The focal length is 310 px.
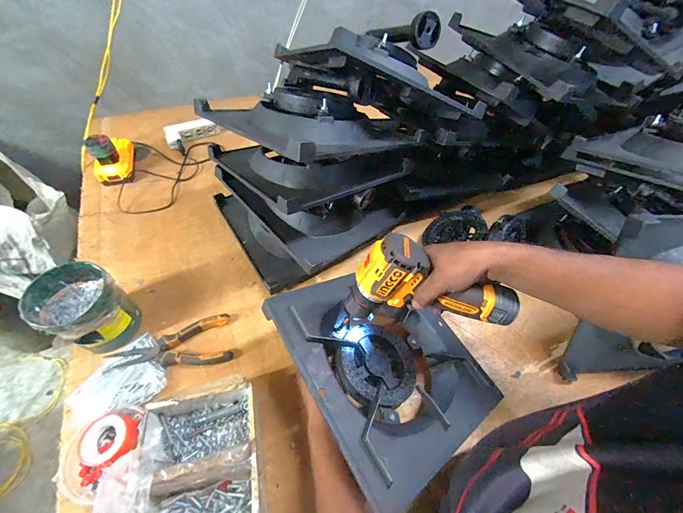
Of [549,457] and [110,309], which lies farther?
[110,309]

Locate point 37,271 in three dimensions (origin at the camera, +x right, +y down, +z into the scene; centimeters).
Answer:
(-84.4, 4.3, 86.7)

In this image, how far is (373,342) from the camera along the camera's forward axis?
1.711 ft

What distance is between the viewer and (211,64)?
36.41 inches

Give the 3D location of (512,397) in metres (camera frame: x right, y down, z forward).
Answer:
(0.293, 0.242, 0.536)

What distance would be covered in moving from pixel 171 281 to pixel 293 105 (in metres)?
0.416

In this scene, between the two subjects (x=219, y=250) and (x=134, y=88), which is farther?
(x=134, y=88)

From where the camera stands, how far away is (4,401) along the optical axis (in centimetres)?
118.2

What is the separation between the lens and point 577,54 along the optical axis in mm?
545

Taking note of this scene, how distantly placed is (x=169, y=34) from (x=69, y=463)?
3.203ft

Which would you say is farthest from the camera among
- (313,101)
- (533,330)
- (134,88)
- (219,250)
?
(134,88)

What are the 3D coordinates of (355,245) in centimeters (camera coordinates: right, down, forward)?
(2.9, -2.2, 63.3)

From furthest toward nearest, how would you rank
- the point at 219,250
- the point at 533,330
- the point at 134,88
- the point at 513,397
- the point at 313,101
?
1. the point at 134,88
2. the point at 219,250
3. the point at 533,330
4. the point at 513,397
5. the point at 313,101

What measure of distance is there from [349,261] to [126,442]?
1.545ft

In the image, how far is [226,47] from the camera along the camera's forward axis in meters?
0.910

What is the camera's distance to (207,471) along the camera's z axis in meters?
0.385

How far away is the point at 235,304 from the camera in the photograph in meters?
0.609

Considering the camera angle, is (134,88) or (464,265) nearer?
(464,265)

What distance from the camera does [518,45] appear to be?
574mm

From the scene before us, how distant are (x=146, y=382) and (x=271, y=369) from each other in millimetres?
200

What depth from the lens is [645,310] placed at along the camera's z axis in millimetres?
333

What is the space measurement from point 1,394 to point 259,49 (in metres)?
1.587

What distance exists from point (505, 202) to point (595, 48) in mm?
358
